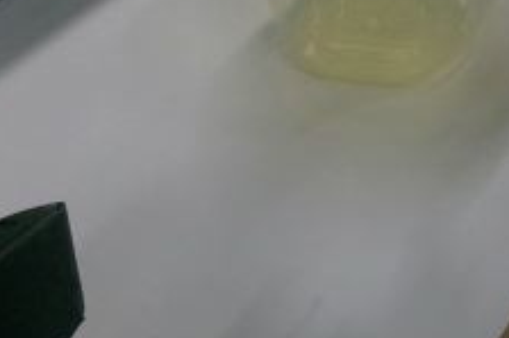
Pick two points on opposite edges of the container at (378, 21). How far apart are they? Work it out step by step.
True size ≈ 8.0 cm
Opposite edges: (276, 23), (478, 23)
Size in pixels = 478 - 276 = 202 px
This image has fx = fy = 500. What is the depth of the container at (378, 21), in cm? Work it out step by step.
Distance from the camera = focal length × true size / size in pixels = 500 × 8.0 / 202 = 19.8 cm
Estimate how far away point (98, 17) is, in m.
0.213
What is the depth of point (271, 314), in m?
0.141
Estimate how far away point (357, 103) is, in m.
0.178
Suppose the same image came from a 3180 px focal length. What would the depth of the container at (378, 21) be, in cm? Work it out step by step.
Distance from the camera = focal length × true size / size in pixels = 3180 × 8.0 / 202 = 125.9 cm
